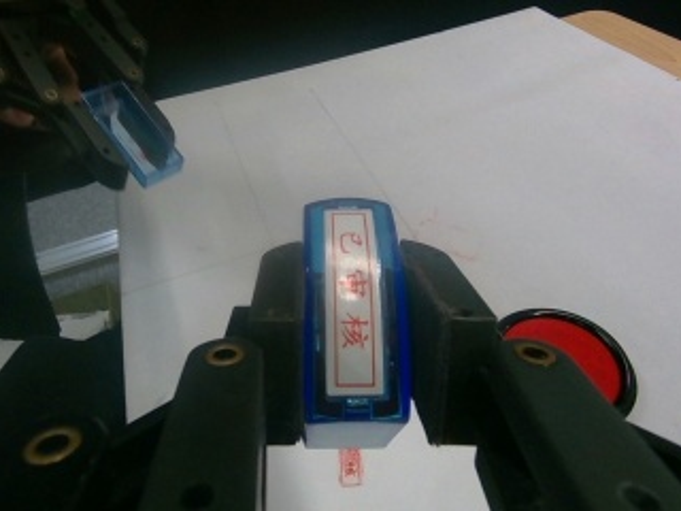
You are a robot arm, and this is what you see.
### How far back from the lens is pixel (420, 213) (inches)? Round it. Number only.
13

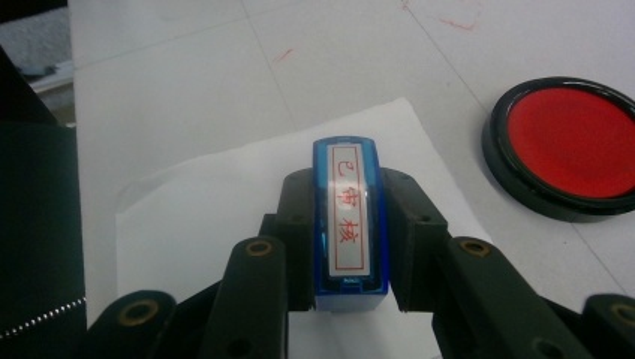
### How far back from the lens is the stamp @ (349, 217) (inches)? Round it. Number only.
3

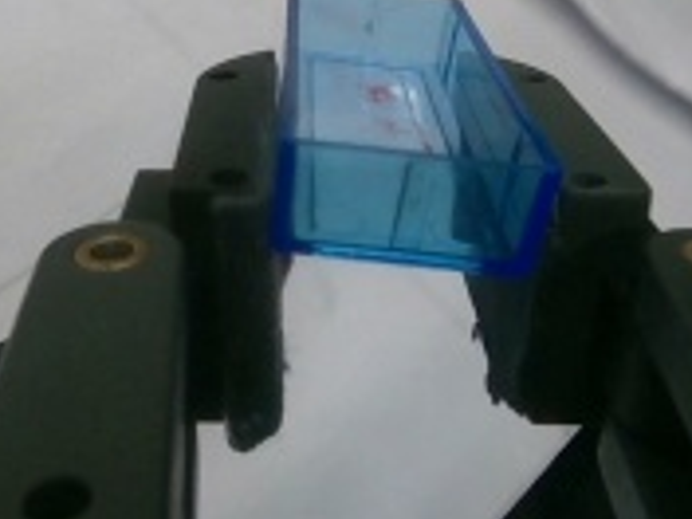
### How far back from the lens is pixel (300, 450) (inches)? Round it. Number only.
7

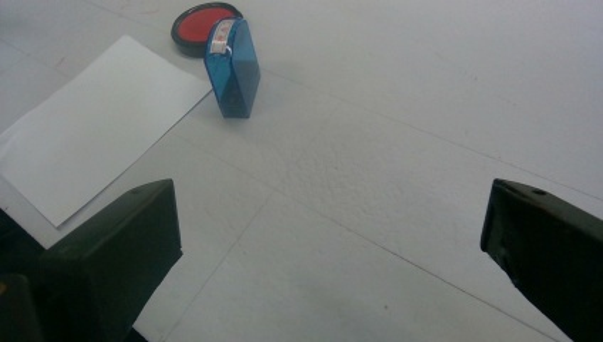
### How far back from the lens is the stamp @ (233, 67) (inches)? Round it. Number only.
8

